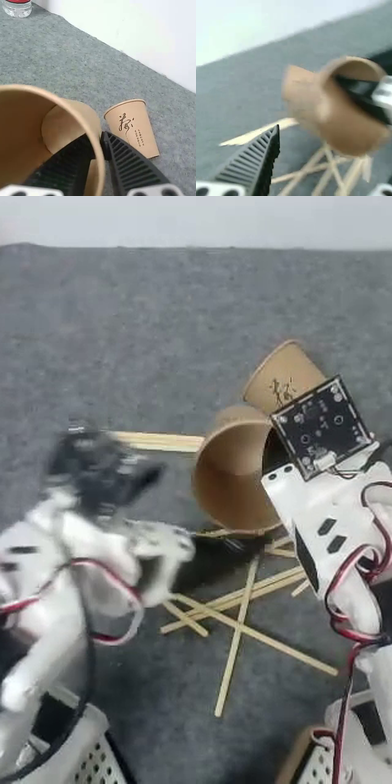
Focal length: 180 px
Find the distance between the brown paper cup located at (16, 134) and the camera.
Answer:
approximately 0.157m
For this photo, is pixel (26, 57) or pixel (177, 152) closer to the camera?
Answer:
pixel (177, 152)
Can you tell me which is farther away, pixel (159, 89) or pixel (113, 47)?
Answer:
pixel (113, 47)
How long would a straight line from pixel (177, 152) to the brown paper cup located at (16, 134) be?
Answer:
approximately 0.258m
